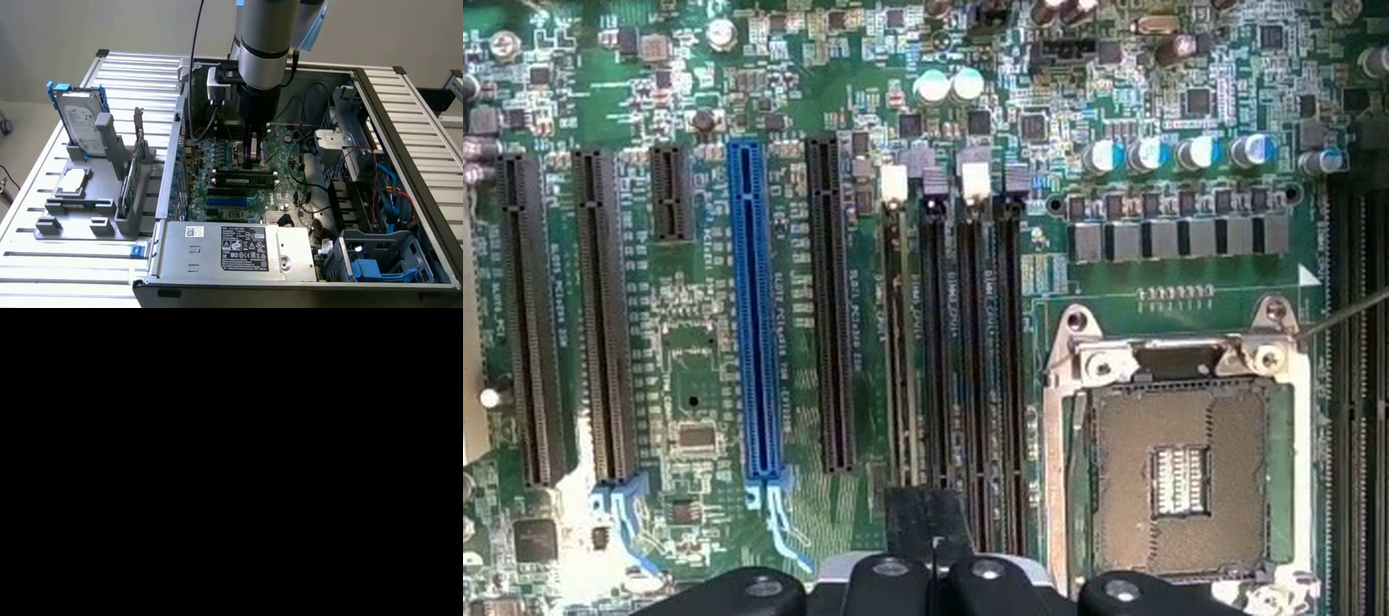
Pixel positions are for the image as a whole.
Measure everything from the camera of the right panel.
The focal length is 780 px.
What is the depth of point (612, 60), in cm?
21.1
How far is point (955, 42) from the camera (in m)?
0.21
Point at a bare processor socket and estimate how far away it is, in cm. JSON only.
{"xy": [1182, 472], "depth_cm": 22.0}
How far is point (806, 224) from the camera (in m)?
0.21
